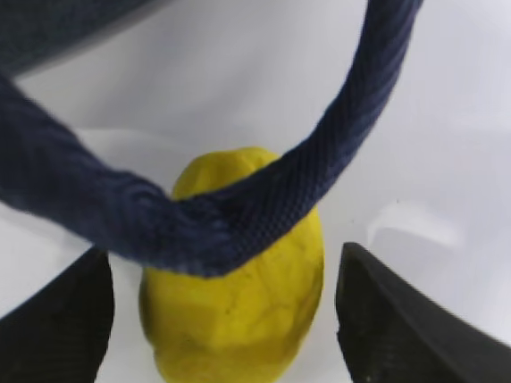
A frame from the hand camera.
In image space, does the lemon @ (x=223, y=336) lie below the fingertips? Yes
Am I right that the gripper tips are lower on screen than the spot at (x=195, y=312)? No
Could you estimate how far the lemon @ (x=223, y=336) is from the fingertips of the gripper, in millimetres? Around 26 mm
